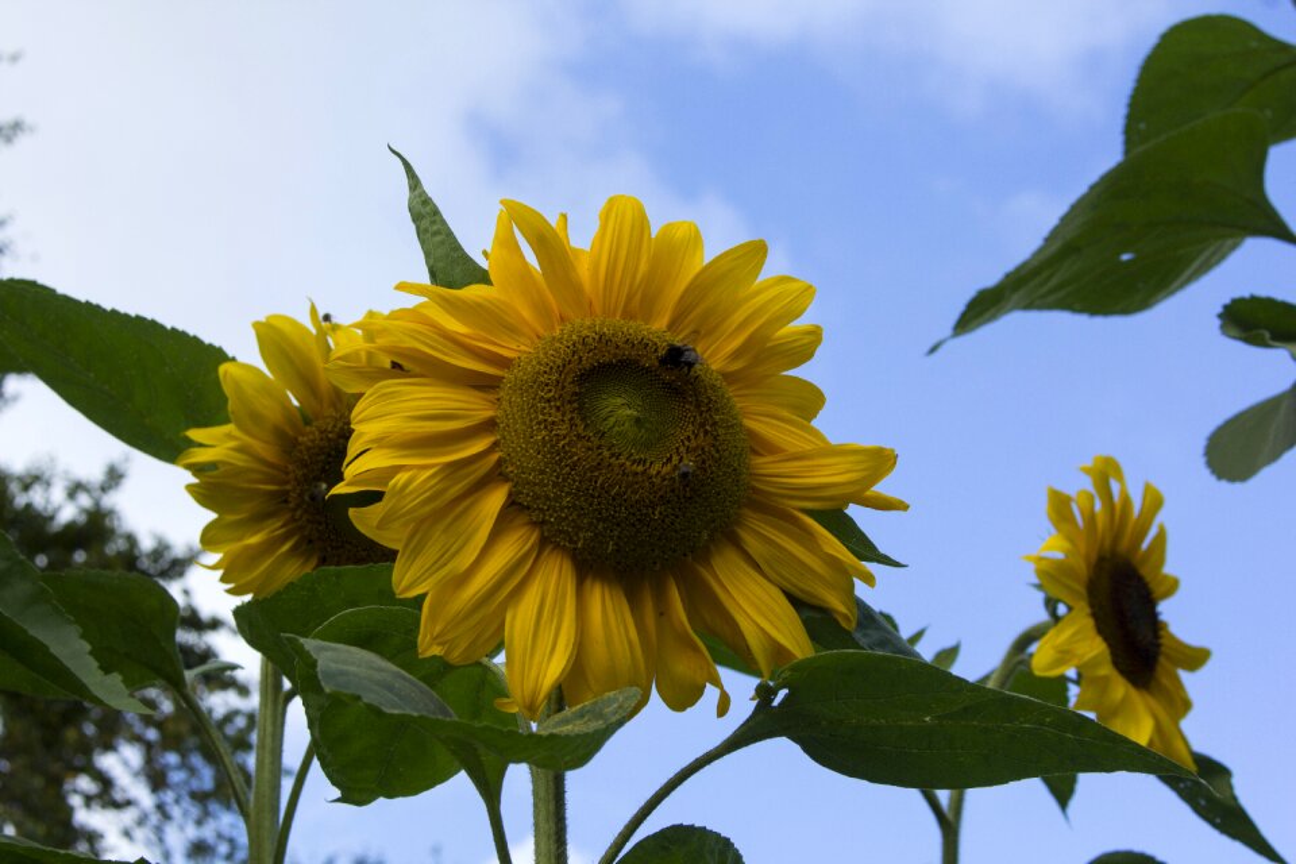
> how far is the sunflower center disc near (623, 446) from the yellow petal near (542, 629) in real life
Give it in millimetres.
I get 92 mm.
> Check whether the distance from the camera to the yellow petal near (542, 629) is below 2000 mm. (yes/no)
Yes.
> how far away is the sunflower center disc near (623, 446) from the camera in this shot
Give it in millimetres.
The depth is 793 mm.
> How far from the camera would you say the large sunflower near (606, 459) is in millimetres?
The large sunflower near (606, 459) sits about 785 mm away.
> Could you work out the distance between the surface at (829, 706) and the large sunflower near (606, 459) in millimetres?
They're about 137 mm apart.
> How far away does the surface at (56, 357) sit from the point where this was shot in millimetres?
About 903 mm.
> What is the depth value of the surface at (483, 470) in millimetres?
Roughly 772 mm.
